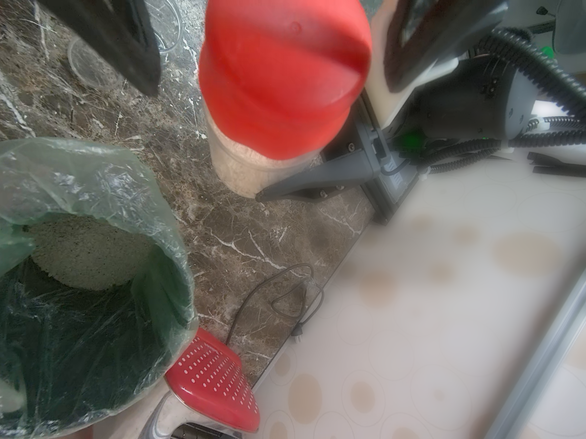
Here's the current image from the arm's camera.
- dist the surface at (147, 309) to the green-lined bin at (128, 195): 18.2 cm
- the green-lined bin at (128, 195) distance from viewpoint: 19.5 cm
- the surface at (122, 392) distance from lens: 23.3 cm
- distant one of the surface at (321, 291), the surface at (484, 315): the surface at (321, 291)
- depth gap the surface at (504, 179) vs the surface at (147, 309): 37.6 cm
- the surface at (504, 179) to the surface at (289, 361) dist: 74.3 cm
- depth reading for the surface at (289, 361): 73.0 cm
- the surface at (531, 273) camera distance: 54.4 cm
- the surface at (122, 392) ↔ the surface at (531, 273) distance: 72.8 cm
